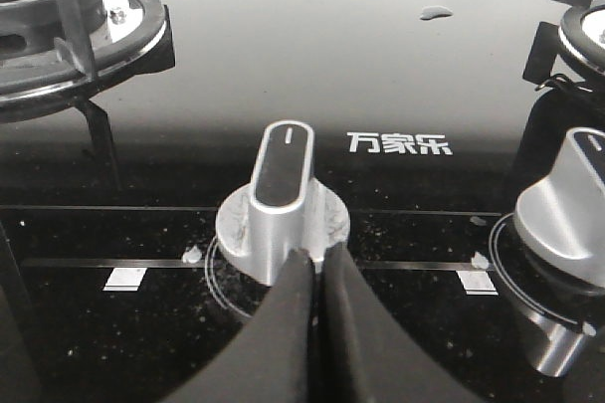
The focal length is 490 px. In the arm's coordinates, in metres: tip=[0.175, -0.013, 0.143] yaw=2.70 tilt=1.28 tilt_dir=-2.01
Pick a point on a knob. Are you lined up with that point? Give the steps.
Knob: pixel (282, 213)
Spot straight below the gripper: (312, 361)
Gap right in the image ≈ -0.010 m
Gap up in the image ≈ 0.019 m
Image right, in the arm's axes = (cos(yaw), sin(yaw)) = (cos(2.70), sin(2.70)) = (-0.904, 0.427)
Image up, in the arm's axes = (-sin(yaw), cos(yaw)) = (-0.427, -0.904)
Move = gap right * image right + gap up * image up = -0.010 * (-0.904, 0.427) + 0.019 * (-0.427, -0.904) = (0.001, -0.021) m
Goal = tip + move = (0.175, -0.013) + (0.001, -0.021) = (0.176, -0.034) m
Distance to move = sqrt(0.001^2 + (-0.021)^2) = 0.021 m
Lined up (within 0.02 m)? 0.021 >= 0.02, so no
